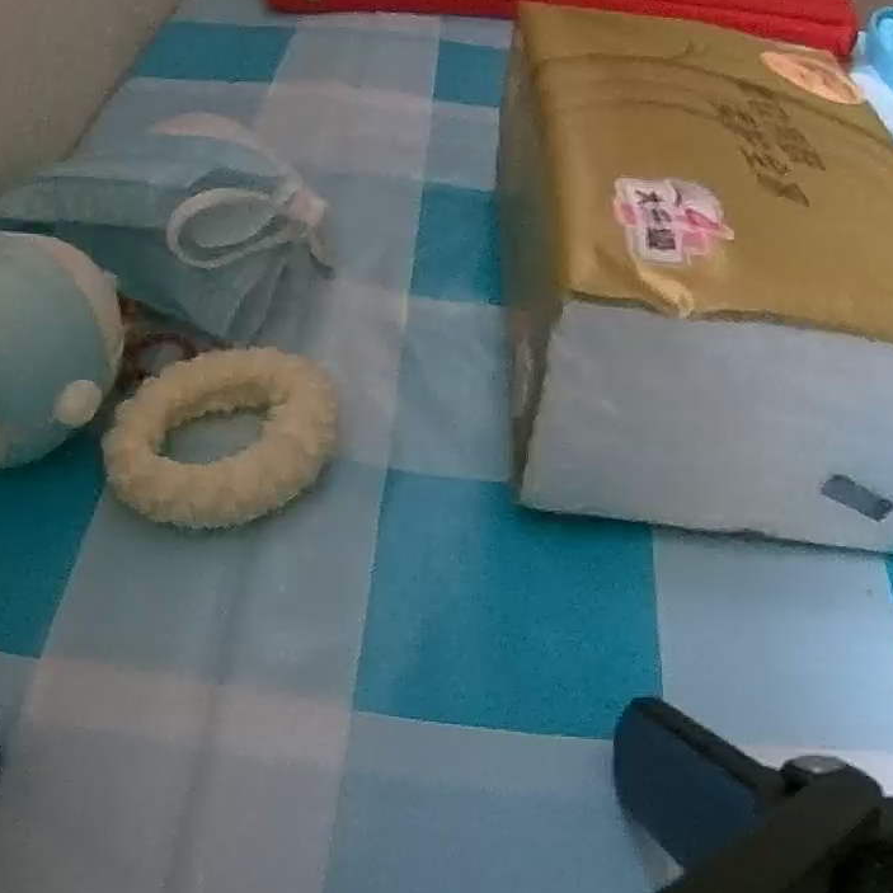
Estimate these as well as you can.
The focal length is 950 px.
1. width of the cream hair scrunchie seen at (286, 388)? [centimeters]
around 4.7 cm
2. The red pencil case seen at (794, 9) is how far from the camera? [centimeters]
around 36.8 cm
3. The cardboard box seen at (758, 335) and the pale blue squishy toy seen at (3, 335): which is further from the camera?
the pale blue squishy toy
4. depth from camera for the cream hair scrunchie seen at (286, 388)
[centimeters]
around 19.5 cm
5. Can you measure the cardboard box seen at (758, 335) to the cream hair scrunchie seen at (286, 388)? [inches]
around 3.7 in
